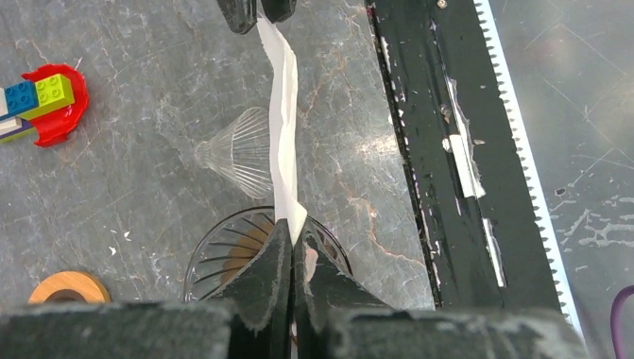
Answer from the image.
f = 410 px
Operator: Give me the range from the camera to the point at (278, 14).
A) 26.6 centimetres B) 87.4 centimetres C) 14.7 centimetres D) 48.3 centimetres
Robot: C
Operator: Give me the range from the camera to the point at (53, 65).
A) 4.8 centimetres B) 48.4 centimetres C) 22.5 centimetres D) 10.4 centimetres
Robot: B
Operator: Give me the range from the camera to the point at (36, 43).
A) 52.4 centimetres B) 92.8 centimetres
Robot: A
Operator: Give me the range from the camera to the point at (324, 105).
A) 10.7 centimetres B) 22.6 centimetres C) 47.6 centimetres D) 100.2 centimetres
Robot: C
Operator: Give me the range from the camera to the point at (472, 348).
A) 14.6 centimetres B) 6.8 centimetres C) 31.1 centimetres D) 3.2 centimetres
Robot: D
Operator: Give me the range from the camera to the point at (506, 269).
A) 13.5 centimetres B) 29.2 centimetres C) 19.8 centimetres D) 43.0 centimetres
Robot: D
